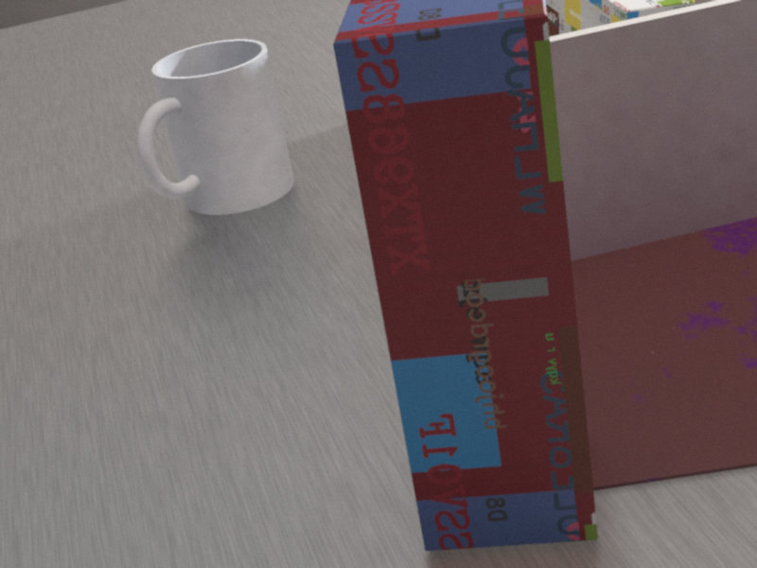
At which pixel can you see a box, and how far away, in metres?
(472, 263), 0.399 metres

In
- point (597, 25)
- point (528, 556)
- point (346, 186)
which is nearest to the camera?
point (528, 556)

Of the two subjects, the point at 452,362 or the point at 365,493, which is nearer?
the point at 452,362

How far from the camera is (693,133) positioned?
62.7 centimetres

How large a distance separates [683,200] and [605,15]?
0.416ft

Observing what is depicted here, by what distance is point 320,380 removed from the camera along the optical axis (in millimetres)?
583

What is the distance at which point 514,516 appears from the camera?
0.447 meters

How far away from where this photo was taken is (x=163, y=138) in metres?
0.928

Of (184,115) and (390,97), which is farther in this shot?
(184,115)

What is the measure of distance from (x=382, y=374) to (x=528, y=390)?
0.166 meters

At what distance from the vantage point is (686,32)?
602 mm

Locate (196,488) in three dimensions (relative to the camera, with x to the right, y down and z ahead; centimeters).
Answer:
(-7.8, 8.7, 52.2)

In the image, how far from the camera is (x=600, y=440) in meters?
0.503

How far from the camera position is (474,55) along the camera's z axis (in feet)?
1.200

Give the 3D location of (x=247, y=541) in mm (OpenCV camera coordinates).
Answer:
(-52, 102, 484)

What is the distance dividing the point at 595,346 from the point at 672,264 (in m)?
0.085

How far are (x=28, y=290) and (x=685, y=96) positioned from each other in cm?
39.2

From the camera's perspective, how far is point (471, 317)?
409mm
